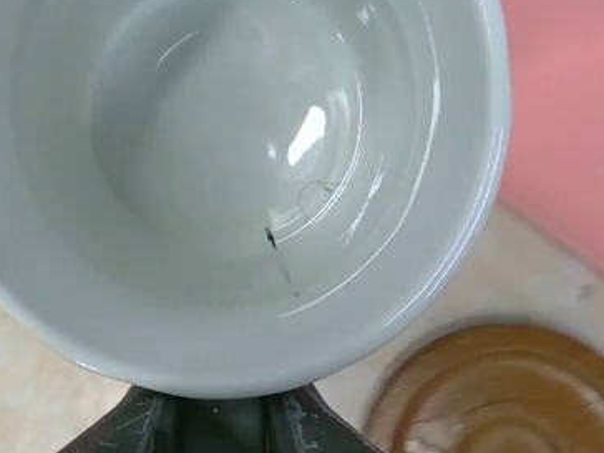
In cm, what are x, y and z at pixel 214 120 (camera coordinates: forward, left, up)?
(13.4, 1.6, 2.0)

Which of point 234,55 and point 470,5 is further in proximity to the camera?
point 234,55

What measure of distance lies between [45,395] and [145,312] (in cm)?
18.1

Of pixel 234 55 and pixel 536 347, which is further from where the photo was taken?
pixel 536 347

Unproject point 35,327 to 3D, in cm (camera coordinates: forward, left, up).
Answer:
(10.3, 4.0, -1.5)

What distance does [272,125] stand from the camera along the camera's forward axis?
13.4 cm

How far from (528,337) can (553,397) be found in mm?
23

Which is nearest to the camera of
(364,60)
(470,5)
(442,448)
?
(470,5)

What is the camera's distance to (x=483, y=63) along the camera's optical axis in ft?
0.335

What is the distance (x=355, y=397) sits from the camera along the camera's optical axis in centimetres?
27.4

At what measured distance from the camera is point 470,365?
0.269 metres

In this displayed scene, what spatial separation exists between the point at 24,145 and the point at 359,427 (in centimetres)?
19.3

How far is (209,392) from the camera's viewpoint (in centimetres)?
10.5

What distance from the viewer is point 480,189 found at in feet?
0.335

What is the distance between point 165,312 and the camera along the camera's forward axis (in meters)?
0.116

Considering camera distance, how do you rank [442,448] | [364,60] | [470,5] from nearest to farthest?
[470,5]
[364,60]
[442,448]

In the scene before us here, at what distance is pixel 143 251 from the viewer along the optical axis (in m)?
0.129

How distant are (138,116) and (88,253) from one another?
0.029 meters

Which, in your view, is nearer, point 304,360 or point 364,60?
point 304,360

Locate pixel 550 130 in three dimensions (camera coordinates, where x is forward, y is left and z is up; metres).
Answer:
(0.284, -0.094, 0.037)

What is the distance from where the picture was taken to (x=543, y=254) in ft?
0.923

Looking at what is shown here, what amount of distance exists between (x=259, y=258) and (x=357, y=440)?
0.046 metres

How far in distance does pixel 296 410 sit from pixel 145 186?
0.178 ft
